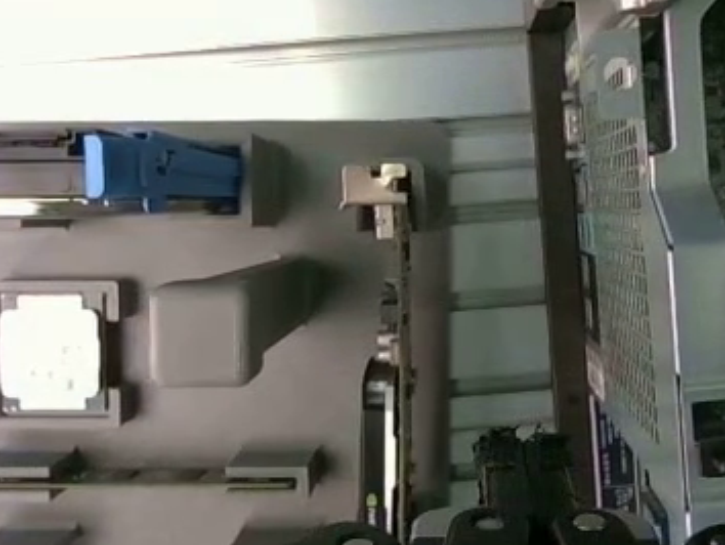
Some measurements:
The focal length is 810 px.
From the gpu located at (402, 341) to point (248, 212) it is 9 centimeters.
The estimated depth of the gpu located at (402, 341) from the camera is 29 centimeters.
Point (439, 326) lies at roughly 37 centimeters from the camera.
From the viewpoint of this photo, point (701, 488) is 20 centimeters away.
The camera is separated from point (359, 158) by 37 centimeters.
